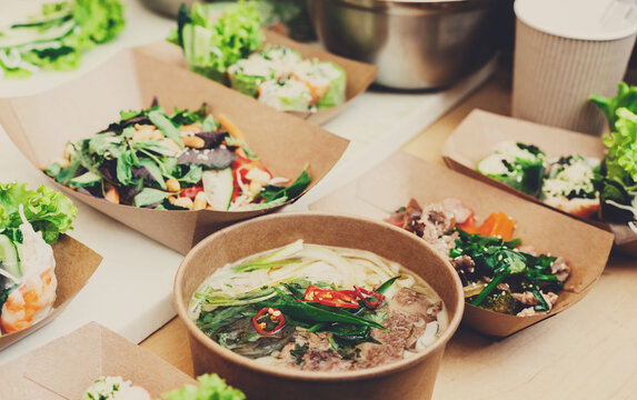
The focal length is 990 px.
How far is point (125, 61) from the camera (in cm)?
70.2
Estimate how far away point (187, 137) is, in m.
0.643
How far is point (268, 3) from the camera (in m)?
0.831
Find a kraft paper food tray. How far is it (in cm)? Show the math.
Position in the image: (481, 201)
Edge pixels: (361, 177), (599, 275)
Apparent size = √((599 - 361)² + (275 - 177)²) = 257 px
Actual size ≈ 16.4 cm
Distance from the camera = focal length × actual size / apparent size = 990 × 16.4 / 257 = 63.2 cm
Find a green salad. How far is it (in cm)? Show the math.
Position in the image: (171, 165)
Edge pixels: (51, 162), (309, 178)
Apparent size = √((309 - 51)² + (178 - 162)²) = 258 px
Actual size ≈ 16.1 cm
Distance from the camera = focal length × actual size / apparent size = 990 × 16.1 / 258 = 61.8 cm
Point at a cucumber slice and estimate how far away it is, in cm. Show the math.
Position in the image: (219, 188)
Edge pixels: (217, 171), (221, 210)
Apparent size = √((221 - 217)² + (210 - 171)²) = 39 px
Actual size ≈ 2.4 cm
Distance from the camera = focal length × actual size / apparent size = 990 × 2.4 / 39 = 60.9 cm
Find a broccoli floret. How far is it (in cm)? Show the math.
Position in the image: (500, 303)
Edge pixels: (483, 302), (516, 303)
Apparent size = √((516 - 483)² + (303 - 302)²) = 33 px
Actual size ≈ 1.9 cm
Distance from the camera = focal length × actual size / apparent size = 990 × 1.9 / 33 = 57.0 cm
